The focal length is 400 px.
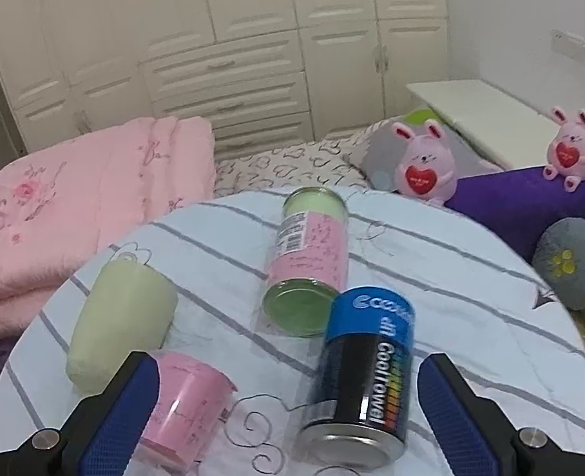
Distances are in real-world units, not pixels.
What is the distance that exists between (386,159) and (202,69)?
1.100 meters

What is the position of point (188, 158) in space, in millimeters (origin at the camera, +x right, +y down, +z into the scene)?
(-340, -263, 1259)

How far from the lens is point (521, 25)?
1193 millimetres

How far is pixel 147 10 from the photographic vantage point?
1.591 metres

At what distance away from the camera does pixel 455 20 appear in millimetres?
1673

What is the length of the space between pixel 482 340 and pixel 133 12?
1970 mm

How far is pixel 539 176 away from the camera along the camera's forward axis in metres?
0.704

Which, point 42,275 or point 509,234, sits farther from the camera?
point 42,275

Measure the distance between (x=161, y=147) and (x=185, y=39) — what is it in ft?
2.564

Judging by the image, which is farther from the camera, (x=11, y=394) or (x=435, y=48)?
(x=435, y=48)

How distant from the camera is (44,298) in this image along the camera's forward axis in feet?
2.643

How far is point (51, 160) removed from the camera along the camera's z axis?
4.161ft

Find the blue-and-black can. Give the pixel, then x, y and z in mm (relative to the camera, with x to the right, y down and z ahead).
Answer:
(361,381), at (40, 82, 216)

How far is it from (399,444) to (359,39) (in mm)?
1969

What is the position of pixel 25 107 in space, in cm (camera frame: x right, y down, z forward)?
(-145.1, -73.2, 173.5)

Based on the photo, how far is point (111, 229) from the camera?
34.68 inches

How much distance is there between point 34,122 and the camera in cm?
179.2
